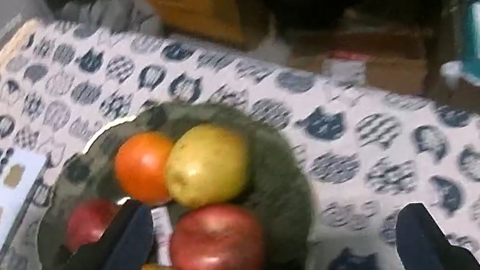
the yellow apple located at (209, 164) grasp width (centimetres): 6
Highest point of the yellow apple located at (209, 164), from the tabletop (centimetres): 6
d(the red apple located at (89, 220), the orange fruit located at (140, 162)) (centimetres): 7
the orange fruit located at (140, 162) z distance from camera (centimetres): 31
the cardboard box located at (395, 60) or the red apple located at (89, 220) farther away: cardboard box
